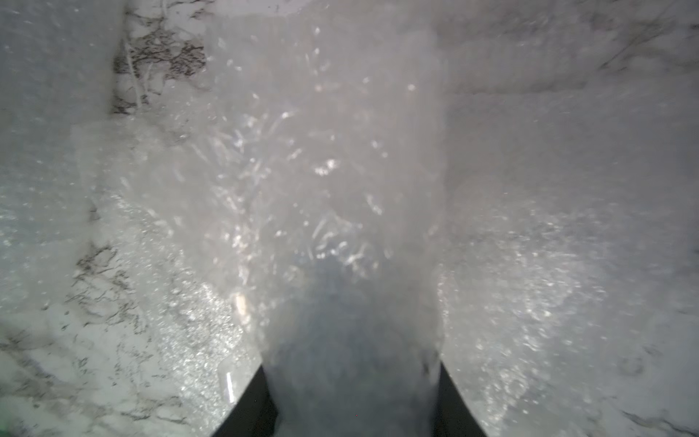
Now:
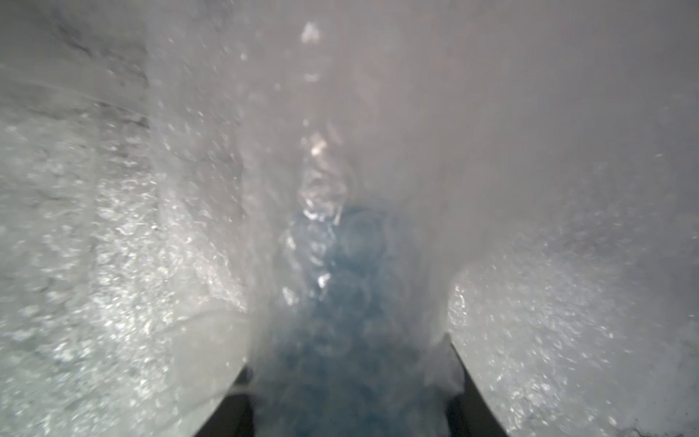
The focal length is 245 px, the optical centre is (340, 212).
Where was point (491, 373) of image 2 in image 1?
[481, 357]
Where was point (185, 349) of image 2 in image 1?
[245, 325]
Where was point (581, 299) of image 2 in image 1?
[566, 290]
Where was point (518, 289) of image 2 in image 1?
[494, 282]
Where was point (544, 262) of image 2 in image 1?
[518, 257]
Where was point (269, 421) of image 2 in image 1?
on the gripper
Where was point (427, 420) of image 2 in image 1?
on the gripper
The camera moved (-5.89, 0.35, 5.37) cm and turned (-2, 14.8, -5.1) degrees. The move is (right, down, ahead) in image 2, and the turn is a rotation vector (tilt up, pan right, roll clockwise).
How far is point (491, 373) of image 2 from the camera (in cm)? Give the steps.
In image 1: (481, 357)
Lens distortion: small, but non-square pixels can throw off triangulation
Depth ≈ 17.4 cm
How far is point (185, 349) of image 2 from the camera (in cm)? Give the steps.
In image 1: (245, 325)
Lens distortion: small, but non-square pixels can throw off triangulation
Depth ≈ 14.4 cm
